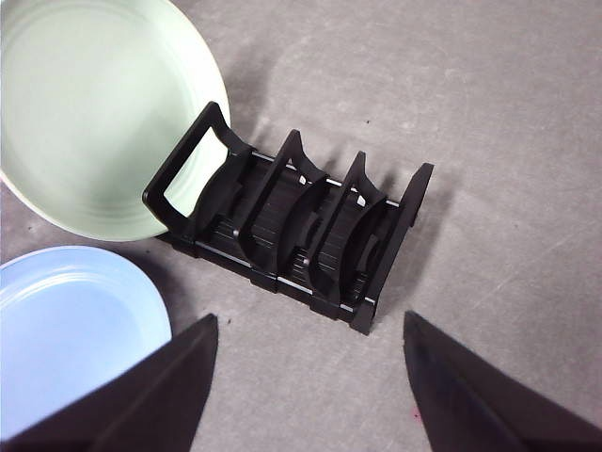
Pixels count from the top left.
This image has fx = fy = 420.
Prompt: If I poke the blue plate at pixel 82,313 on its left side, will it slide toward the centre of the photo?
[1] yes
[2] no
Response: [1]

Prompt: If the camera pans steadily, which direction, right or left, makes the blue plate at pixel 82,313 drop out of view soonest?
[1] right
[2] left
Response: [1]

